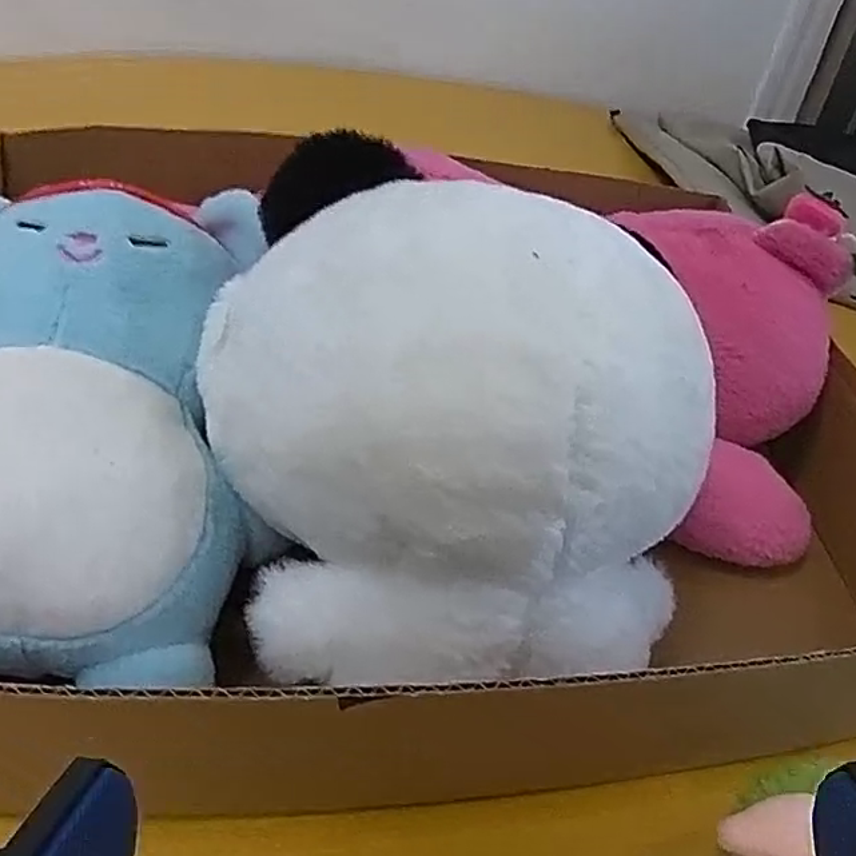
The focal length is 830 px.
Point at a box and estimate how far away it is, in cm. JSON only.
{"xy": [354, 755], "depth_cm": 21.7}
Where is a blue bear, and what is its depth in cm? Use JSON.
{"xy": [40, 461], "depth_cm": 20.0}
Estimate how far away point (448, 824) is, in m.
0.26
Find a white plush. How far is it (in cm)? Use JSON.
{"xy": [461, 434], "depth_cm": 20.1}
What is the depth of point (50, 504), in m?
0.20
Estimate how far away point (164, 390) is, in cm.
23.3
